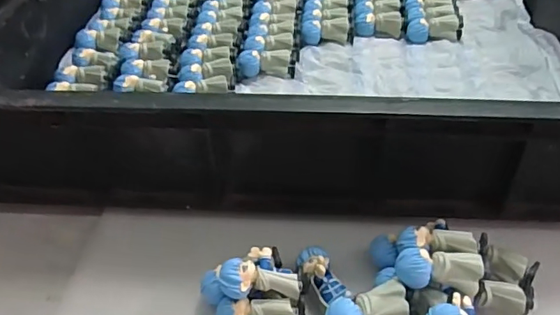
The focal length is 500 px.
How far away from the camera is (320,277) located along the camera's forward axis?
363mm

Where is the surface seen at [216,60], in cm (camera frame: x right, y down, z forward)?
(-6.6, -10.1, 52.9)

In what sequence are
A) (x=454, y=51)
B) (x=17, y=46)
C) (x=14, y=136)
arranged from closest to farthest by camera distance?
(x=14, y=136) → (x=17, y=46) → (x=454, y=51)

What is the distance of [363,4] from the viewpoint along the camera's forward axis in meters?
0.618

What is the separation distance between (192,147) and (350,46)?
271 mm

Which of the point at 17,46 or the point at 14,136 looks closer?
the point at 14,136

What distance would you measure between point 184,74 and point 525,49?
1.250ft

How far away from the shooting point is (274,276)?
349 millimetres

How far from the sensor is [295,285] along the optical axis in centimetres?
34.7

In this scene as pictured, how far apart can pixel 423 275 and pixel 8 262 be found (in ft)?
1.105

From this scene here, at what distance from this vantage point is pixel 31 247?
0.432m

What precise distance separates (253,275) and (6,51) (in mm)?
318

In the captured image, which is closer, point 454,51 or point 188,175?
point 188,175

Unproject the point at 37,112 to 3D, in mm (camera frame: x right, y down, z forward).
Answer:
(-176, -33, 374)

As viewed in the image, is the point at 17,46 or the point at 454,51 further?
the point at 454,51

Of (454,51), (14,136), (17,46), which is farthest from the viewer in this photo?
(454,51)

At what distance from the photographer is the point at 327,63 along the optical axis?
56.3 centimetres

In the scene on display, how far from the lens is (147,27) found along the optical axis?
59.0cm

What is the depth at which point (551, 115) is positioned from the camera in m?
0.340

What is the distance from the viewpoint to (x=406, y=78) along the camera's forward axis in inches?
20.78

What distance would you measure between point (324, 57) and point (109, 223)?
295mm

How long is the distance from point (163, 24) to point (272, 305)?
0.381m

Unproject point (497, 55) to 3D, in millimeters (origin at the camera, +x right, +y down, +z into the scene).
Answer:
(247, -115, 553)
